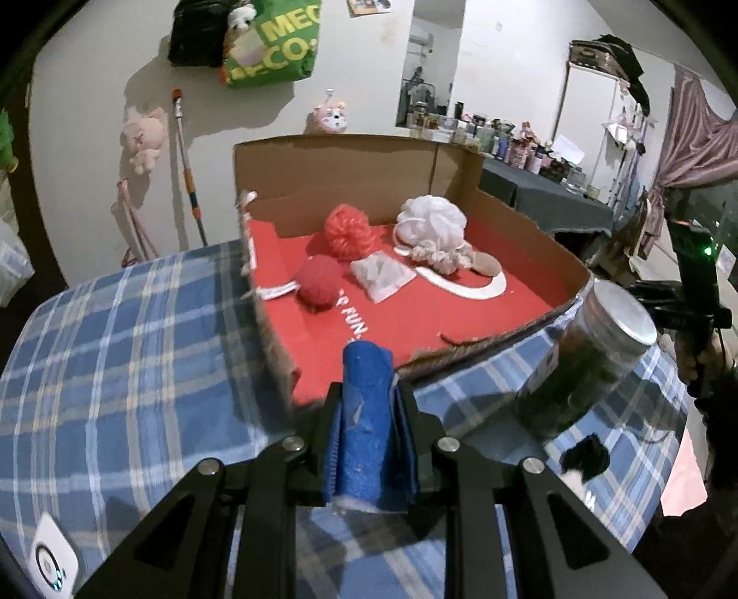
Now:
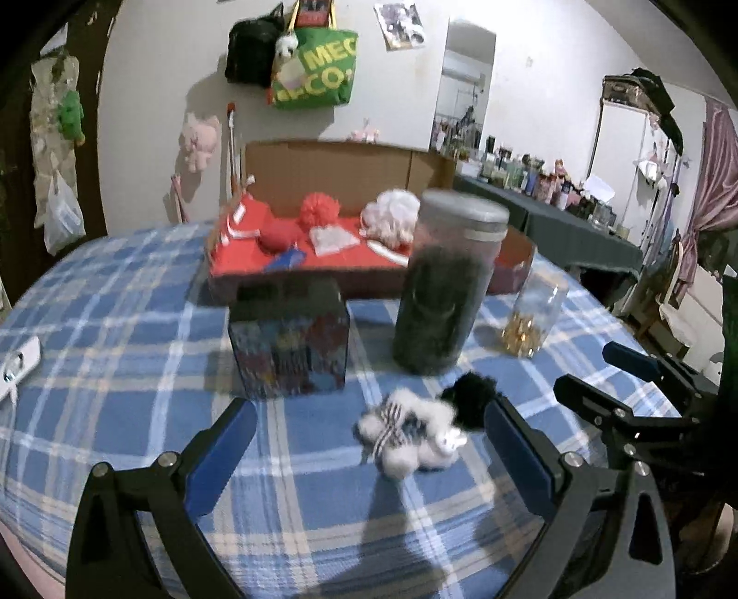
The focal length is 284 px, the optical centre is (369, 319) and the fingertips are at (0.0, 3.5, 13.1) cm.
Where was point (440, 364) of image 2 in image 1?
[559, 432]
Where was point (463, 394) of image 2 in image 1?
[588, 461]
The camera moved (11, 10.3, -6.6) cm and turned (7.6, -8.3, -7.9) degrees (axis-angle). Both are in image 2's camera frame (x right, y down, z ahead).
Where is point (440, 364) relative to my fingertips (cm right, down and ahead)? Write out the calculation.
Match in image 1: (559, 432)
Lens distortion: too large to triangulate
Estimated depth ≈ 20.6 cm
Right of the camera ≈ 5.3 cm
Down from the camera ≈ 3.4 cm
From the fingertips = (right, down, depth) - fingertips = (5.3, 3.4, 20.6) - (0.0, 3.5, 13.1) = (5.3, -0.1, 7.5) cm
Would closing now pinch that exact spot? no
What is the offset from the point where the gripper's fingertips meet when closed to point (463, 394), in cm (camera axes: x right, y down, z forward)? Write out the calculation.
Match in image 1: (588, 461)
Lens distortion: too large to triangulate
Estimated depth ≈ 17.4 cm
Right of the camera ≈ 6.1 cm
Down from the camera ≈ 4.9 cm
From the fingertips = (right, down, depth) - fingertips = (6.1, 4.9, 17.4) - (0.0, 3.5, 13.1) = (6.1, 1.4, 4.3) cm
Would closing now pinch that exact spot? no
